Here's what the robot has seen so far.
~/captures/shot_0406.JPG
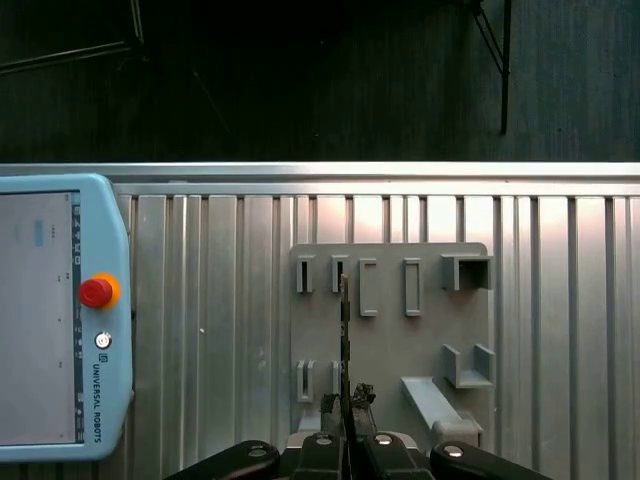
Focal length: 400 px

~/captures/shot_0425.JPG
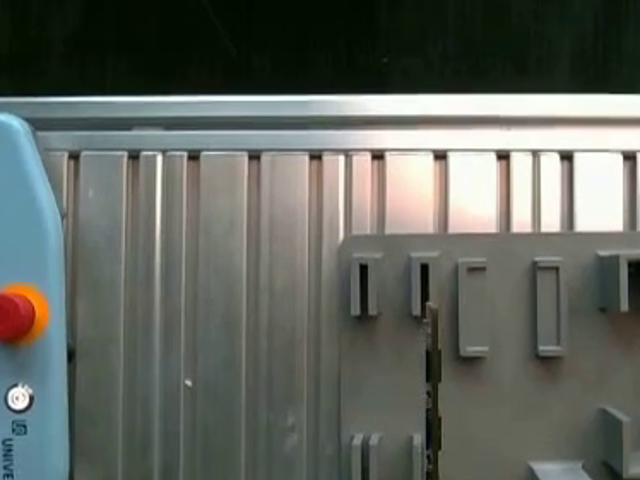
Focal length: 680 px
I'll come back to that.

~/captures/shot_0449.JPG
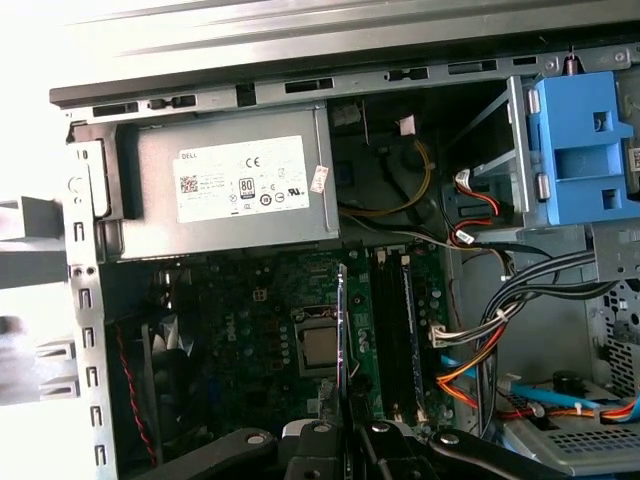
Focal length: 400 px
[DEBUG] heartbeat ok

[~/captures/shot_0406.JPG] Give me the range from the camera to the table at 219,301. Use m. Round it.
0.43
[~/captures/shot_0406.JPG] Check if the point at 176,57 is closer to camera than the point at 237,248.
No.
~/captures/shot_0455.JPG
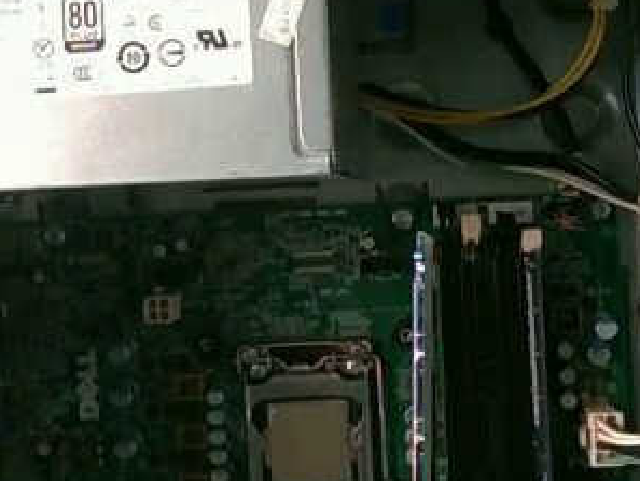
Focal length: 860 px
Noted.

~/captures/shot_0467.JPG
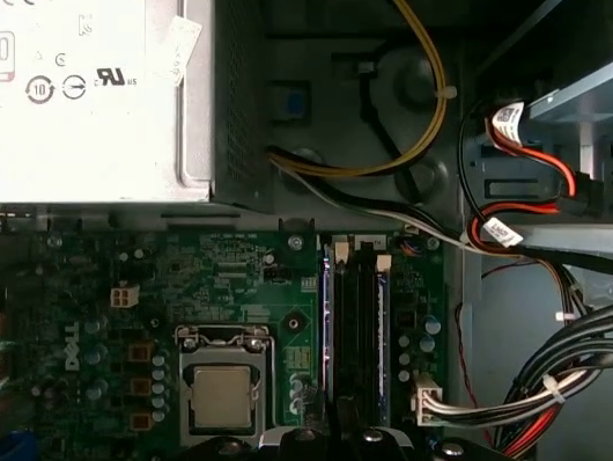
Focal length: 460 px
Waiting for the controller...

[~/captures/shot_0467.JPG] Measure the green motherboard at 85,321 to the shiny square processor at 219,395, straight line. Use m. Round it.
0.08
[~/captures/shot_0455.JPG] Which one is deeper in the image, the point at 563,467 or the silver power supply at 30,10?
point at 563,467
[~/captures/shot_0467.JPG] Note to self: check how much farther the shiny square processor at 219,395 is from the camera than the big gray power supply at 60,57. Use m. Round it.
0.14
